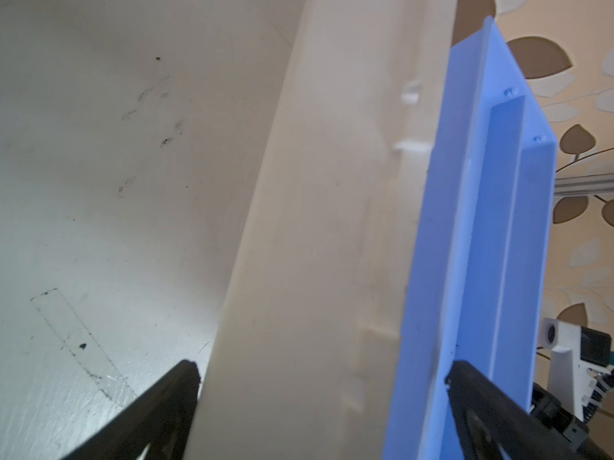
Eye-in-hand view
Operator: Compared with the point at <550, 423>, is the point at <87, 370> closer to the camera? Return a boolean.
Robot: True
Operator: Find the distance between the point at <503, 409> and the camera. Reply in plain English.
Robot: Roughly 6.5 centimeters from the viewpoint.
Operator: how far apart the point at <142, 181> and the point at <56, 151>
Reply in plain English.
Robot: roughly 4.4 centimeters
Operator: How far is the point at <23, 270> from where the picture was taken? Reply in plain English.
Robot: About 15.8 centimeters.
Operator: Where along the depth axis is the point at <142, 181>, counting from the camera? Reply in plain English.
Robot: I'd say 18.6 centimeters.
